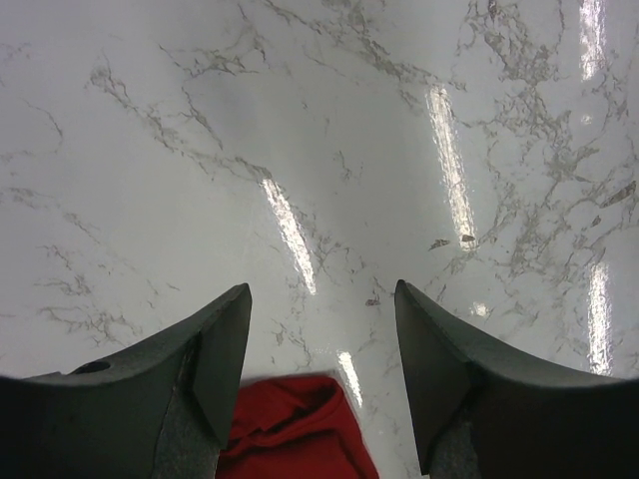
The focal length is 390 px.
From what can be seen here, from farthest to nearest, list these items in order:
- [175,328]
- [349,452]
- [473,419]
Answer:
[349,452]
[175,328]
[473,419]

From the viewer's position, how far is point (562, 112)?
234 mm

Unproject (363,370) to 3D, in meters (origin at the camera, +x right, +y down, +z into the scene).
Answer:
(0.030, 0.102, 0.309)

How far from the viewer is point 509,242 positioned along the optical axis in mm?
271

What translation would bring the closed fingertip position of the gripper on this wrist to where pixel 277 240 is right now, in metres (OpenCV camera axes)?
(-0.029, -0.019, 0.104)

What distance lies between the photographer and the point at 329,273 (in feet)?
0.878

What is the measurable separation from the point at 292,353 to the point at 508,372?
0.241 metres

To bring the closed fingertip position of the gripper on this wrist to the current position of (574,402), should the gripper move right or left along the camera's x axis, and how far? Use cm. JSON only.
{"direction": "right", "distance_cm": 3.0}

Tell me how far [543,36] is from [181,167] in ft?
0.714

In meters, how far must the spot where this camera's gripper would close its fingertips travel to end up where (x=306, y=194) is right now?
0.105

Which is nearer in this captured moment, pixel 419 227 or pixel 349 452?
pixel 419 227

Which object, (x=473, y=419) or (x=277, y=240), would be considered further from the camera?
(x=277, y=240)

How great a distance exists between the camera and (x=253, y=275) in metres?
0.263

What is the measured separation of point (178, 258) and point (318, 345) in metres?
0.119

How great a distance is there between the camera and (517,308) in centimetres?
29.7

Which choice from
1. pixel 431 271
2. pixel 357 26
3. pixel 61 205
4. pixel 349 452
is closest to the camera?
pixel 357 26

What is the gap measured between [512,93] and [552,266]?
132 millimetres

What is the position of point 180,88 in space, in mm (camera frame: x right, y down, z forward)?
(-78, -82, 210)

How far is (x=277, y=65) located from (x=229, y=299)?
0.143 m

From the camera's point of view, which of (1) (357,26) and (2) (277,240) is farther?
(2) (277,240)

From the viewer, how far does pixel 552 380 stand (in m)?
0.063

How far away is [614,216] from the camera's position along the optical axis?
269 mm

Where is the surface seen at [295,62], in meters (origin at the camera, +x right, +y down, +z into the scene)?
(-0.016, -0.096, 0.210)

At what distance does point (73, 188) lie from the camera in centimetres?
22.7

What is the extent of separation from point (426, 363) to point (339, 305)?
17.6cm

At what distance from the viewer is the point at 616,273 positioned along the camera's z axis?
0.291 m

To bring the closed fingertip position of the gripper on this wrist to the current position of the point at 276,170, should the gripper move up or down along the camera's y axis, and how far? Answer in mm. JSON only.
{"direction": "up", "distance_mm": 61}
